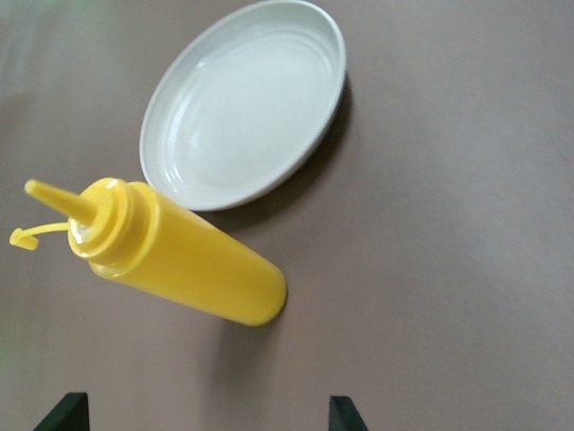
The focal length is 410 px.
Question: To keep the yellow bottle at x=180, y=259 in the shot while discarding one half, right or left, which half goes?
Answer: right

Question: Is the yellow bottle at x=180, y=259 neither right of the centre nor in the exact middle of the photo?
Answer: yes

